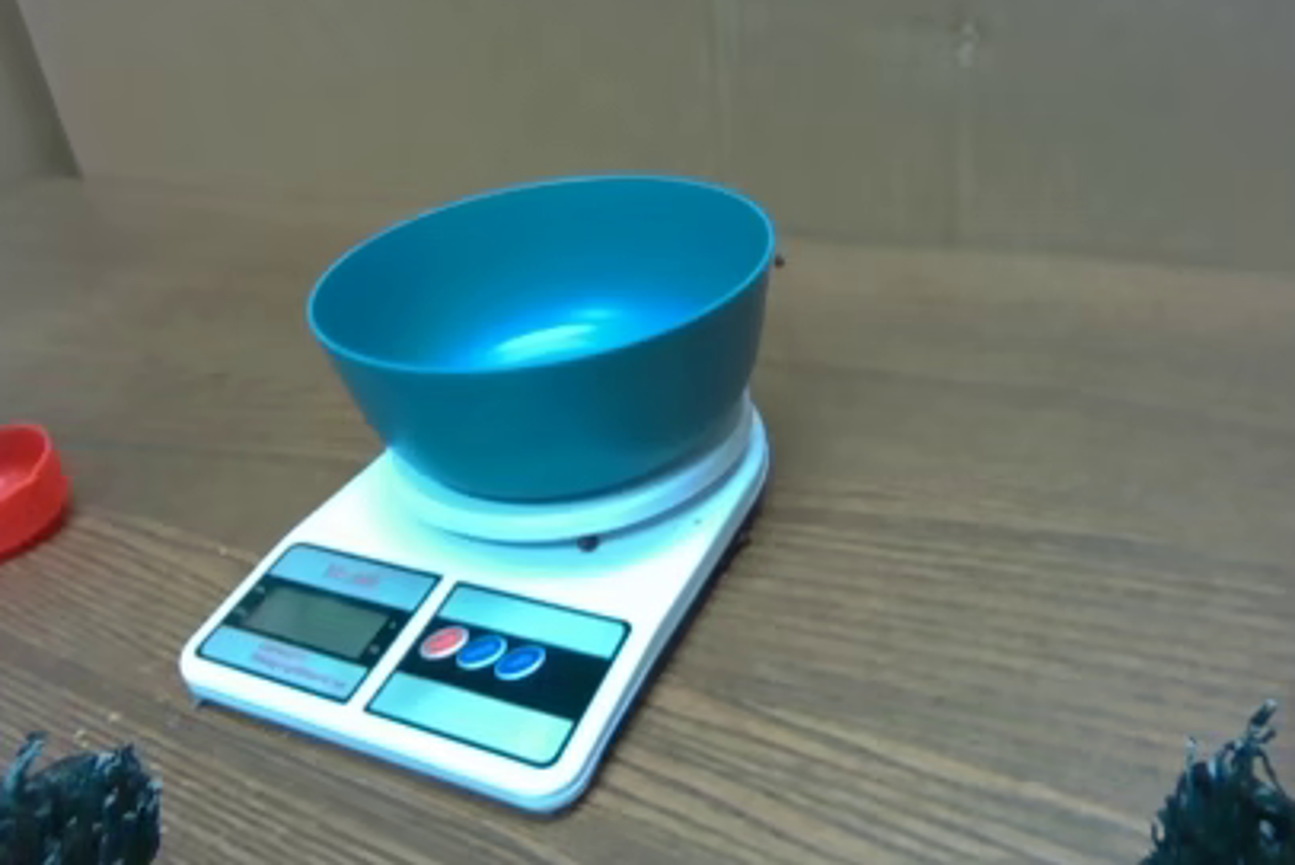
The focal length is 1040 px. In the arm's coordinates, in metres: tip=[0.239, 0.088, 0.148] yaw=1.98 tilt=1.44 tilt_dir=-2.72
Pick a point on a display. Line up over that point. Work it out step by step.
Display: at (307, 617)
Spot straight below the gripper: below the picture
Gap right in the picture: about -0.136 m
Gap up in the picture: about 0.202 m
Picture right, in the arm's axes = (cos(yaw), sin(yaw)) = (cos(1.98), sin(1.98)) = (-0.398, 0.917)
Picture up, in the arm's axes = (-sin(yaw), cos(yaw)) = (-0.917, -0.398)
Move = gap right * picture right + gap up * picture up = -0.136 * (-0.398, 0.917) + 0.202 * (-0.917, -0.398) = (-0.131, -0.205) m
Target = tip + move = (0.239, 0.088) + (-0.131, -0.205) = (0.108, -0.117) m
Distance to move = sqrt((-0.131)^2 + (-0.205)^2) = 0.243 m
Already lined up (within 0.02 m)? 0.243 >= 0.02, so no
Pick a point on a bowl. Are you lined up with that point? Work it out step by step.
Bowl: at (540, 320)
Spot straight below the gripper: below the picture
Gap right in the picture: about -0.066 m
Gap up in the picture: about 0.348 m
Picture right, in the arm's axes = (cos(yaw), sin(yaw)) = (cos(1.98), sin(1.98)) = (-0.398, 0.917)
Picture up, in the arm's axes = (-sin(yaw), cos(yaw)) = (-0.917, -0.398)
Move = gap right * picture right + gap up * picture up = -0.066 * (-0.398, 0.917) + 0.348 * (-0.917, -0.398) = (-0.293, -0.199) m
Target = tip + move = (0.239, 0.088) + (-0.293, -0.199) = (-0.054, -0.111) m
Distance to move = sqrt((-0.293)^2 + (-0.199)^2) = 0.354 m
Lined up (within 0.02 m)? 0.354 >= 0.02, so no
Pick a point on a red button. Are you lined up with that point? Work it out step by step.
Red button: at (451, 639)
Spot straight below the gripper: below the picture
Gap right in the picture: about -0.083 m
Gap up in the picture: about 0.184 m
Picture right, in the arm's axes = (cos(yaw), sin(yaw)) = (cos(1.98), sin(1.98)) = (-0.398, 0.917)
Picture up, in the arm's axes = (-sin(yaw), cos(yaw)) = (-0.917, -0.398)
Move = gap right * picture right + gap up * picture up = -0.083 * (-0.398, 0.917) + 0.184 * (-0.917, -0.398) = (-0.136, -0.149) m
Target = tip + move = (0.239, 0.088) + (-0.136, -0.149) = (0.103, -0.061) m
Distance to move = sqrt((-0.136)^2 + (-0.149)^2) = 0.202 m
Lined up (within 0.02 m)? 0.202 >= 0.02, so no
